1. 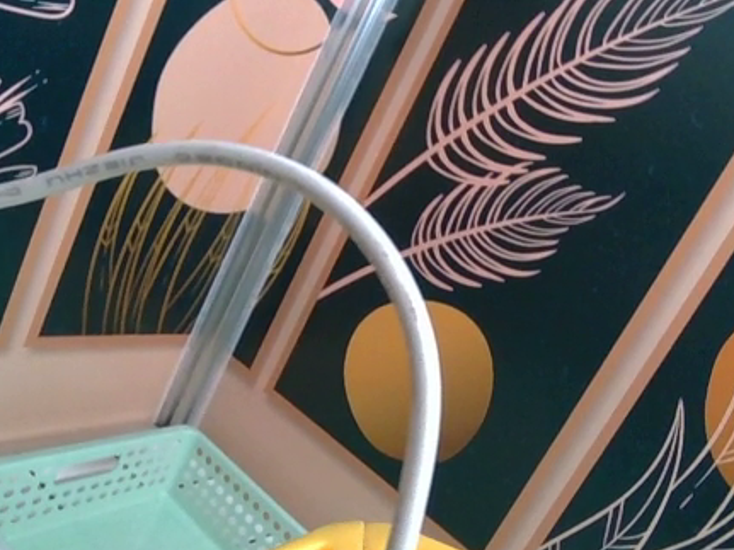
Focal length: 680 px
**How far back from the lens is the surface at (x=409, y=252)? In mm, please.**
733

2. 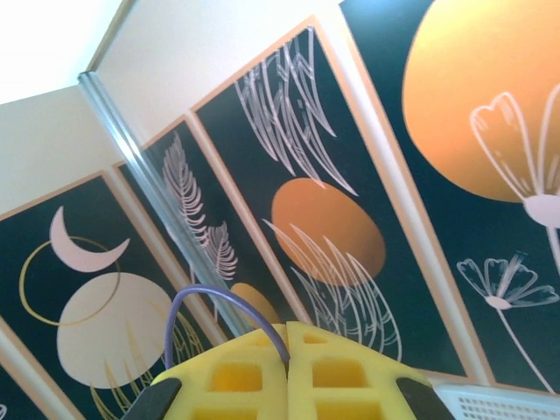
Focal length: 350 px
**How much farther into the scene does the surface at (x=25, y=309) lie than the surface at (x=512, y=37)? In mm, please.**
349

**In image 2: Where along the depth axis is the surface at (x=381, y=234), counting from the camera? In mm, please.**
540

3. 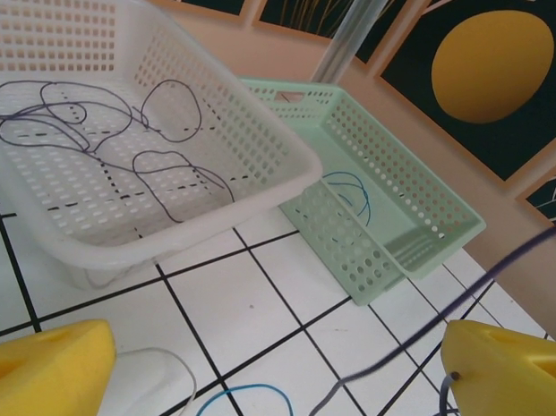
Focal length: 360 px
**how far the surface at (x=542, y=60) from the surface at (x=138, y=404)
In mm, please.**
682

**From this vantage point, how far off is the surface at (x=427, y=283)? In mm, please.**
491

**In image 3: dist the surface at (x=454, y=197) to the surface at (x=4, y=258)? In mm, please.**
546

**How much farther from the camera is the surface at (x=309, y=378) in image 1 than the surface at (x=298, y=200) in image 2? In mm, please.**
178

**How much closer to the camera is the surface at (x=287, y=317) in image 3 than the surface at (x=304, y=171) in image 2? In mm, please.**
223

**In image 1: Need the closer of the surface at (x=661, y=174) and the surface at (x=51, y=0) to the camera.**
surface at (x=51, y=0)

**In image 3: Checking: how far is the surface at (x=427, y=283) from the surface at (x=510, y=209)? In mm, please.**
238

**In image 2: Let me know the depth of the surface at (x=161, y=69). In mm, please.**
654

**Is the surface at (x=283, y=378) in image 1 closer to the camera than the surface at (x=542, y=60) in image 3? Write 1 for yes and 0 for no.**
0

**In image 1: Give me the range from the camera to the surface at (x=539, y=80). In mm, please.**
670

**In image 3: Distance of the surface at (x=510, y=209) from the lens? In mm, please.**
599

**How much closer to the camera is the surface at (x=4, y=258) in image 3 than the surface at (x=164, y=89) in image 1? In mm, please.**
367

